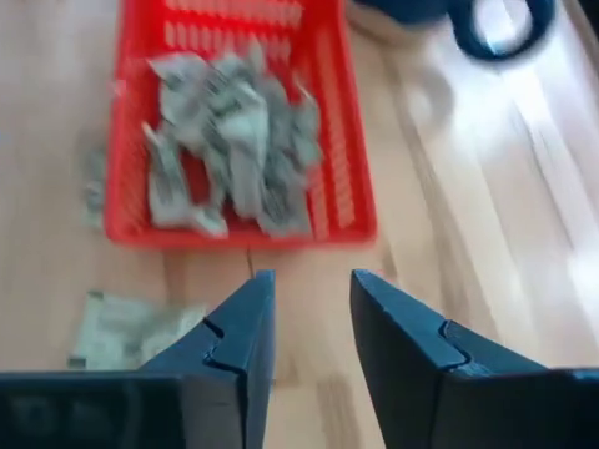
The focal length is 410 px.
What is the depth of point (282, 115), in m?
0.231
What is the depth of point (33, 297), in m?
0.185
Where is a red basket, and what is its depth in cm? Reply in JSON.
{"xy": [298, 29], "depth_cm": 23.9}
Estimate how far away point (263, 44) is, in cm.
24.5
